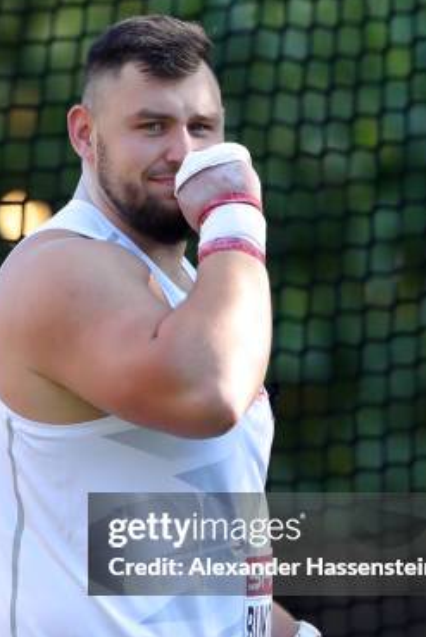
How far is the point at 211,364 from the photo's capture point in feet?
11.8

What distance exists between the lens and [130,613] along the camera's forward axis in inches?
151

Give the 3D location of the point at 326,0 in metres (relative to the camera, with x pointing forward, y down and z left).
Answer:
(9.21, -0.84, -0.30)

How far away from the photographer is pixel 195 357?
359 cm

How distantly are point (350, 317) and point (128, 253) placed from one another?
5536 millimetres

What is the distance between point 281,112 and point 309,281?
468 millimetres

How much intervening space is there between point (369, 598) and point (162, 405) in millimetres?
5457

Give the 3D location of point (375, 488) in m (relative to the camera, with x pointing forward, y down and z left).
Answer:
(9.25, 0.45, -0.43)

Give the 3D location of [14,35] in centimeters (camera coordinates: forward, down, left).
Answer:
(926, -76, 53)

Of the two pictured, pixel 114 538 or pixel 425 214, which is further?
pixel 425 214

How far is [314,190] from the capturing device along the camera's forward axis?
9331 mm

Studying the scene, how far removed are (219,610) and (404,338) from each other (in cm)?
544

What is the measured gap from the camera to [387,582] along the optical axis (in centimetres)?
822

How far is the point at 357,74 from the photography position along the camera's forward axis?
30.4 ft

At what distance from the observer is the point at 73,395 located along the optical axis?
152 inches

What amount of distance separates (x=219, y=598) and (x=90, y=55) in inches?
32.3

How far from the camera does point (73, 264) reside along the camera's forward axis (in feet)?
12.5

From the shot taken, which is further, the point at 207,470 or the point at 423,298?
the point at 423,298

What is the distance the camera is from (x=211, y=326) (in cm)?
361

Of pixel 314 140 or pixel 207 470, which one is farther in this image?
pixel 314 140

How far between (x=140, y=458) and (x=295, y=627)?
2.88 feet
